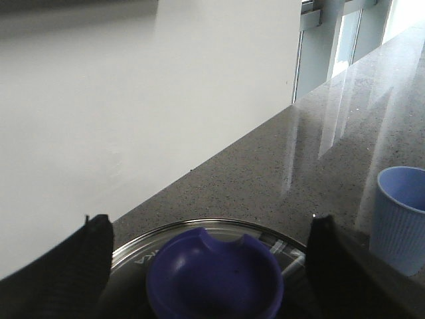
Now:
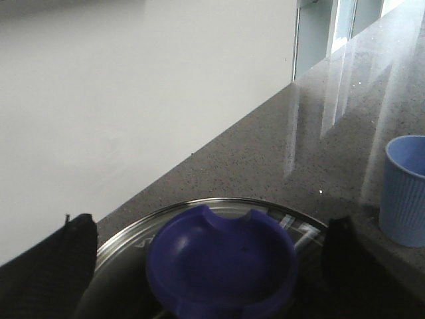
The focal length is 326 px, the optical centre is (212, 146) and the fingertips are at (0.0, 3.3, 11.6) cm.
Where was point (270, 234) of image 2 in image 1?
[260, 259]
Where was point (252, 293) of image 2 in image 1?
[240, 313]
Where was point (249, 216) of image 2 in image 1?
[242, 240]
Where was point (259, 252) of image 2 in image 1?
[250, 275]
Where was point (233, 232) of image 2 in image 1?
[227, 255]
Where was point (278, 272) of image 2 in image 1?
[266, 295]
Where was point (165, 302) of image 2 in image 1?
[162, 316]
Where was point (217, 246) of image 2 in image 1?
[211, 267]
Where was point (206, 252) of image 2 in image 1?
[201, 272]
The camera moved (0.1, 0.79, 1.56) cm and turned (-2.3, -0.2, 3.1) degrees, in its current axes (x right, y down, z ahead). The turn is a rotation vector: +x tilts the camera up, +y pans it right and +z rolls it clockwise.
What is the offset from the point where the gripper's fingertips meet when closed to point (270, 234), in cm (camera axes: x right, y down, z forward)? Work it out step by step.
In image 1: (260, 259)
Lens distortion: small
Without the rotation = (260, 259) rotated by (2.3, 0.2, -3.1) degrees = (266, 242)
Shift in y = 242 - 234 = 8 px, too small to triangulate
Depth ≈ 14.8 cm
Right of the camera = (x - centre x) * depth / focal length = (270 - 212) * 14.8 / 326 = 2.6 cm
Down from the camera = (y - centre y) * depth / focal length = (234 - 146) * 14.8 / 326 = 4.0 cm
Offset = (right, down, depth) - fingertips = (2.6, 4.0, 14.8) - (0.0, 3.3, 11.6) = (2.6, 0.7, 3.2) cm
Between the fingers? no
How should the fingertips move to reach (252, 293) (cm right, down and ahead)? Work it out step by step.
In image 1: (240, 313)
Lens distortion: small
Without the rotation = (240, 313) rotated by (2.3, 0.2, -3.1) degrees = (249, 295)
Shift in x = 249 - 252 = -3 px, too small to triangulate
Depth ≈ 13.1 cm
Right of the camera = (x - centre x) * depth / focal length = (252 - 212) * 13.1 / 326 = 1.6 cm
Down from the camera = (y - centre y) * depth / focal length = (293 - 146) * 13.1 / 326 = 5.9 cm
Offset = (right, down, depth) - fingertips = (1.6, 5.9, 13.1) - (0.0, 3.3, 11.6) = (1.6, 2.6, 1.5) cm
Between the fingers? no
